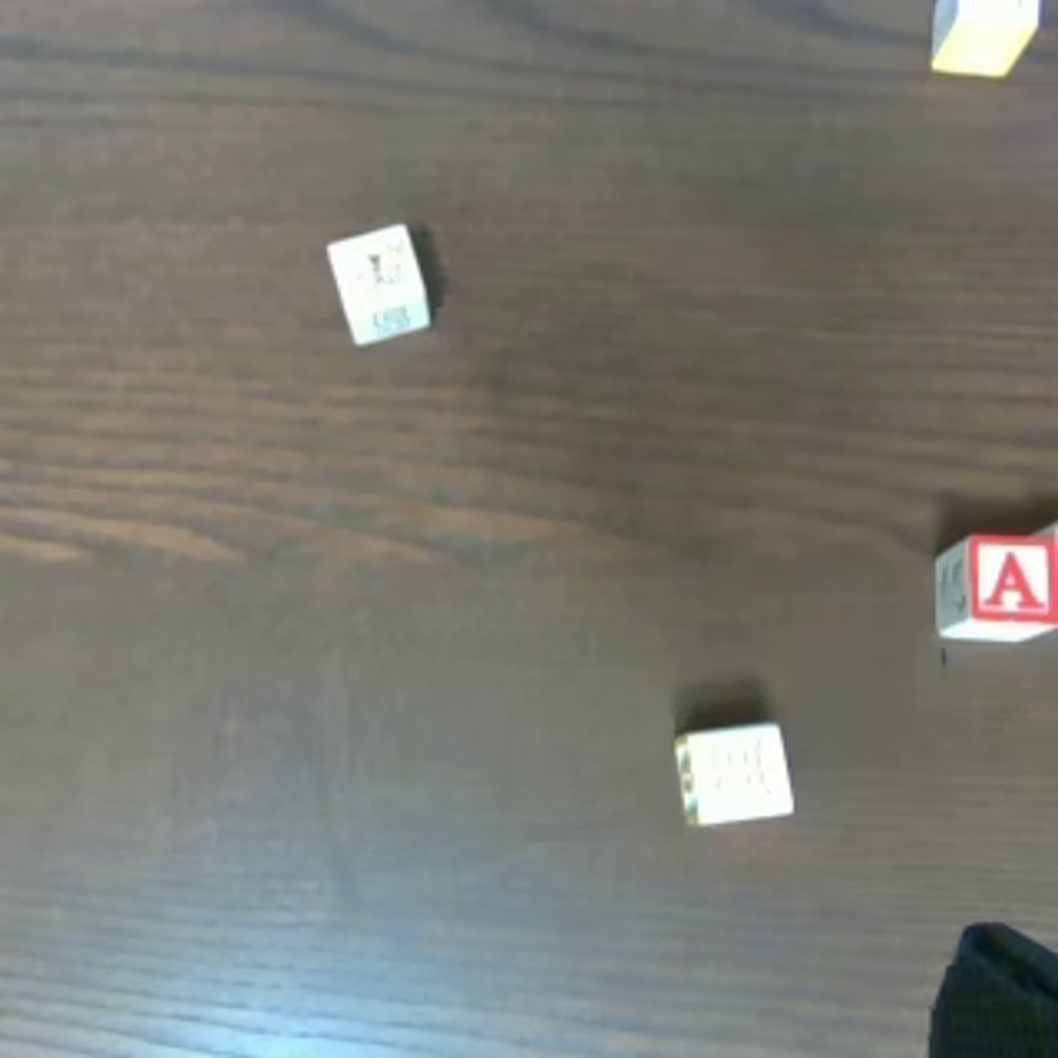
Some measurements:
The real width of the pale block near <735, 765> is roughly 0.033 m.
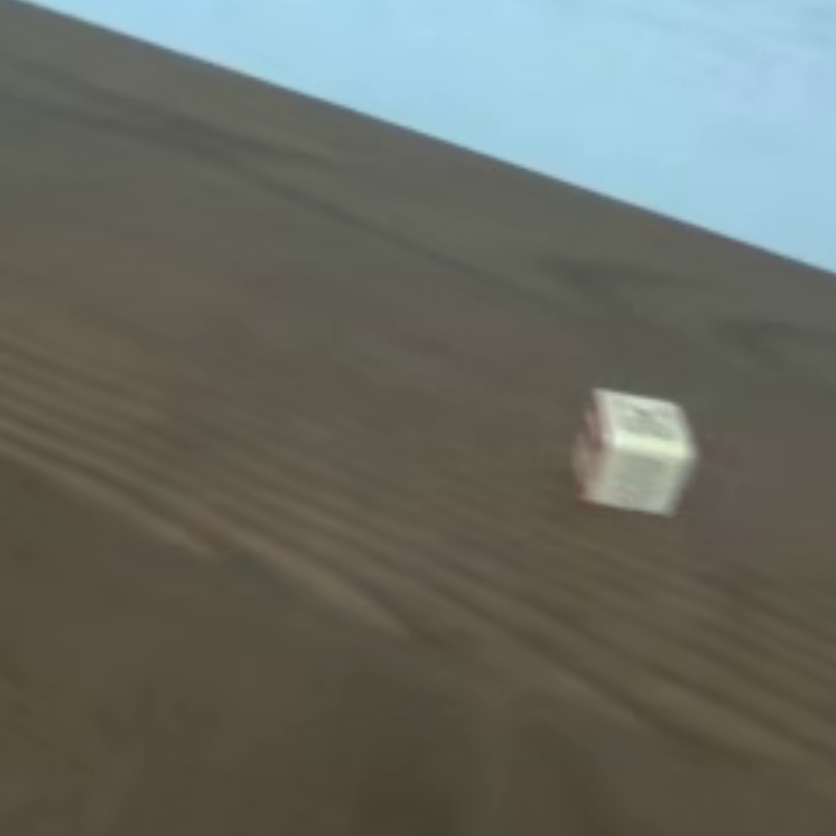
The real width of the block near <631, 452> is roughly 0.042 m.
